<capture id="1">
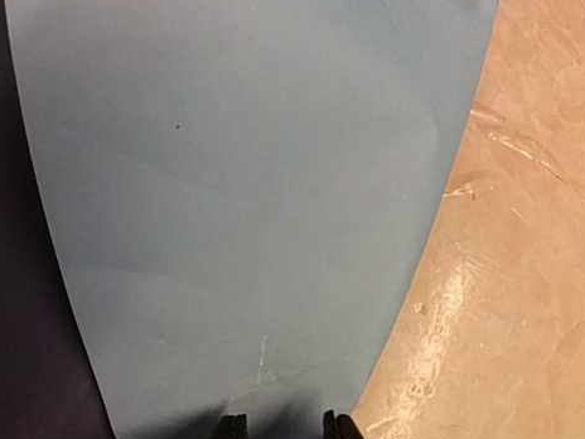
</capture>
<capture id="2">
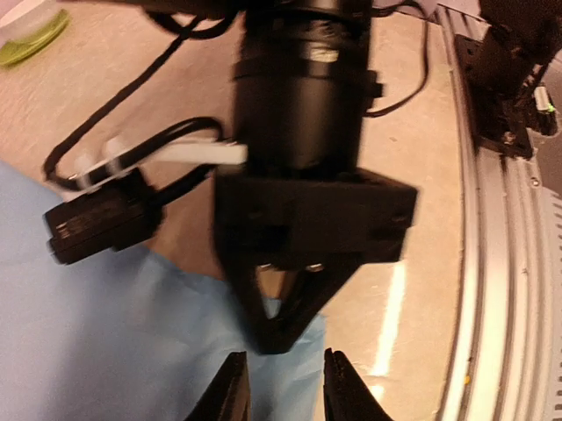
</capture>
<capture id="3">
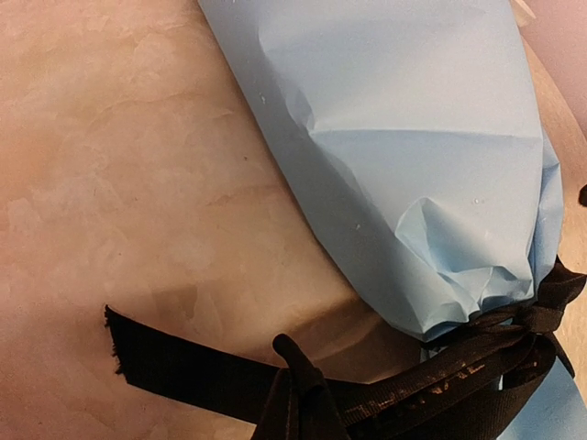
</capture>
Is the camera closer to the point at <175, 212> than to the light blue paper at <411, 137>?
No

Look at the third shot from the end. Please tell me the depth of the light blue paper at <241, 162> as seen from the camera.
About 117 millimetres

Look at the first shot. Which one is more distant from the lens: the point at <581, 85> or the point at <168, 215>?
The point at <581, 85>

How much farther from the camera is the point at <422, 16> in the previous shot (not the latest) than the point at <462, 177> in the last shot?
289 millimetres

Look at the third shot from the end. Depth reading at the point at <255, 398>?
About 99 millimetres

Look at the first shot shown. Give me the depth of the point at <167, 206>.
About 109 millimetres

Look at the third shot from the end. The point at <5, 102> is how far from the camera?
About 113 millimetres

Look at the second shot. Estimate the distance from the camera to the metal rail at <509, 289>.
About 176 millimetres

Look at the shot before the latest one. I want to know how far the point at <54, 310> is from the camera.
About 164 millimetres

